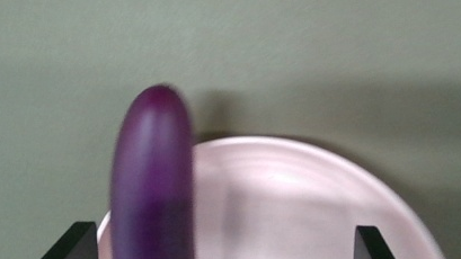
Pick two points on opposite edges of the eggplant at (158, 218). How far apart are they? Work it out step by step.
Actual span ~ 3.6 cm
Endpoints: (110, 221), (192, 217)
Apparent span = sqrt((192 - 110)**2 + (221 - 217)**2) = 82 px
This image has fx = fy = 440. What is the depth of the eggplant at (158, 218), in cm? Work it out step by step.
Distance from the camera = focal length * actual span / apparent span = 440 * 3.6 / 82 = 19.3 cm
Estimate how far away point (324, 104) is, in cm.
24.0
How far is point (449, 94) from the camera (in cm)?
22.7
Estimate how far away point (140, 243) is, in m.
0.19
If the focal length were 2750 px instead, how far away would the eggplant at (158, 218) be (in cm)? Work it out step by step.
Distance from the camera = focal length * actual span / apparent span = 2750 * 3.6 / 82 = 120.7 cm
